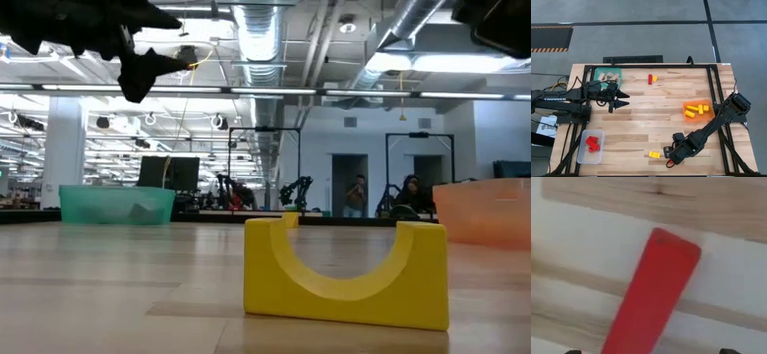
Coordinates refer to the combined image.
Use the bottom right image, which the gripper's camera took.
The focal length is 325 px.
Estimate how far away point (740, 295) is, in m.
0.161
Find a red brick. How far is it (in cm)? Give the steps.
Location: (651, 297)
Endpoints: (627, 291), (673, 311)
Apparent size = √((673 - 627)² + (311 - 291)²) = 50 px
Physical size ≈ 2.4 cm
Depth = focal length × physical size / apparent size = 325 × 2.4 / 50 = 15.6 cm
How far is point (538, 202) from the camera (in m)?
0.162
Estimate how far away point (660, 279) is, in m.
0.152
